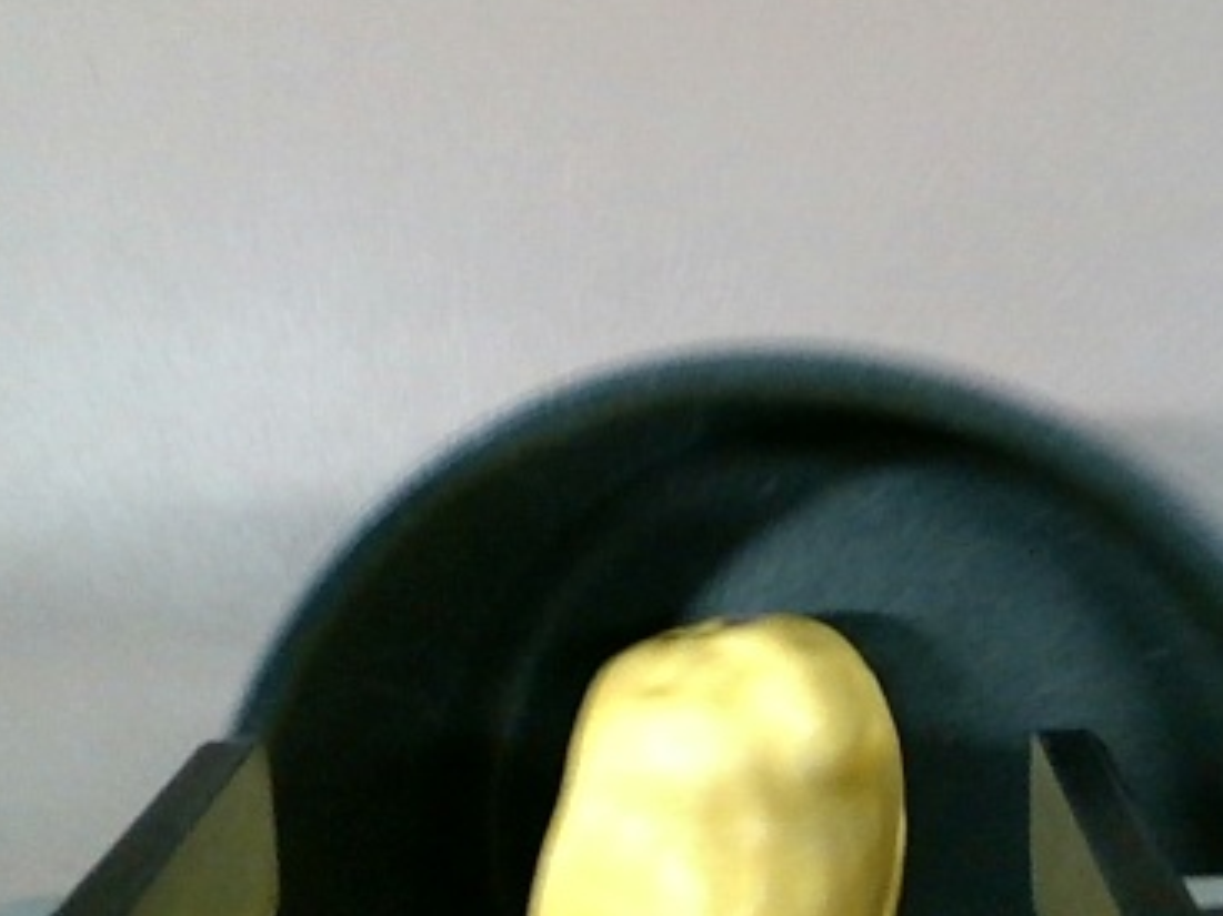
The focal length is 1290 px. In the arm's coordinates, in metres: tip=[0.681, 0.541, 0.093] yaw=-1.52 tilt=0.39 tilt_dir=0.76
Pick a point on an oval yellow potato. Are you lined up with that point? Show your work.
Oval yellow potato: at (718, 867)
Spot straight below the gripper: (718, 721)
Error right in the picture ~ 0.000 m
Error up in the picture ~ -0.020 m
Picture right, in the arm's axes = (cos(yaw), sin(yaw)) = (cos(-1.52), sin(-1.52)) = (0.051, -0.999)
Picture up, in the arm's axes = (-sin(yaw), cos(yaw)) = (0.999, 0.051)
Move = error right * picture right + error up * picture up = 0.000 * (0.051, -0.999) + (-0.020) * (0.999, 0.051) = (-0.020, -0.001) m
New position = tip + move = (0.681, 0.541) + (-0.020, -0.001) = (0.661, 0.540) m
Distance to move = sqrt((-0.020)**2 + (-0.001)**2) = 0.02002 m
Lined up (within 0.02 m)? 0.02002 >= 0.02, so no
